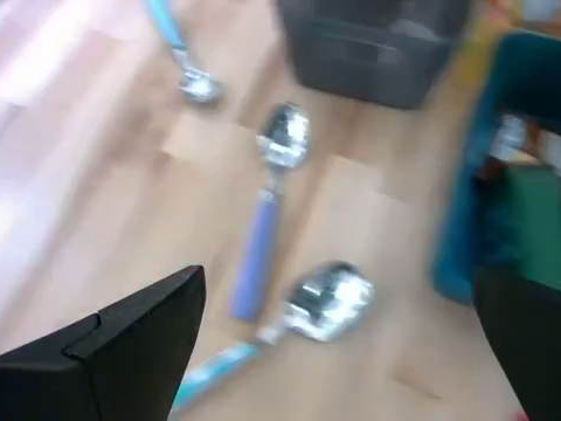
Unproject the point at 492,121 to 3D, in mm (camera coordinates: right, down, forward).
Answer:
(162, -68, 278)

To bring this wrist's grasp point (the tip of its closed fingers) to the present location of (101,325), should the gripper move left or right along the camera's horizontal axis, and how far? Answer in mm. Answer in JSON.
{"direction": "left", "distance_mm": 51}

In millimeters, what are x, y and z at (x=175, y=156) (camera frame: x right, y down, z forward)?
(-84, -44, 311)

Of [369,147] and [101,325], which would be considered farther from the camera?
[369,147]

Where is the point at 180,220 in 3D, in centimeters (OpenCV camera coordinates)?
(-7.4, 0.7, 28.9)

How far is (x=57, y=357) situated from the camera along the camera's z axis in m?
0.061

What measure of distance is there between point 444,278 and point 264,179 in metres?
0.149

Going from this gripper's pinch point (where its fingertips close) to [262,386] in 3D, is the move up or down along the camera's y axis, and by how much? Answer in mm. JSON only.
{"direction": "down", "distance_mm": 92}

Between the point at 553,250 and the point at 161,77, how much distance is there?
325 millimetres

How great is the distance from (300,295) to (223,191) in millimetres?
102

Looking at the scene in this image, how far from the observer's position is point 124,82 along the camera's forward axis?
34.4 centimetres

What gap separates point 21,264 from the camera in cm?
28.7

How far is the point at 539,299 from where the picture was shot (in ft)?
0.253

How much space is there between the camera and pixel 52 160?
1.046ft

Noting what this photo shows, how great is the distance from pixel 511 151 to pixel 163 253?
261 mm

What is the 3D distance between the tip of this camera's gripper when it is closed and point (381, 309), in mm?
160

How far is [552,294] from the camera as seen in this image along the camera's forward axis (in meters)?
0.079

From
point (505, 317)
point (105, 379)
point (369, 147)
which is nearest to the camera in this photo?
point (105, 379)

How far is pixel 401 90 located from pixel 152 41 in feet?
0.766

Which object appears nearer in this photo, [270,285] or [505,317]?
[505,317]

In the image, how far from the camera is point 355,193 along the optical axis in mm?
285

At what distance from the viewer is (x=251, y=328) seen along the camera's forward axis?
25.5 centimetres

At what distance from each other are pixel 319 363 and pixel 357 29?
0.219m

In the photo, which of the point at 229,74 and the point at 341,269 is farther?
the point at 229,74

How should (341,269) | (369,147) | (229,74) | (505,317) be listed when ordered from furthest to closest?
1. (229,74)
2. (369,147)
3. (341,269)
4. (505,317)

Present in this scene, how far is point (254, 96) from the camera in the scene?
32.7 cm

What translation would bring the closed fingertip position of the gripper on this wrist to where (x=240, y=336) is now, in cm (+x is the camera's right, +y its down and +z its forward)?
(-4.4, 6.4, 14.5)
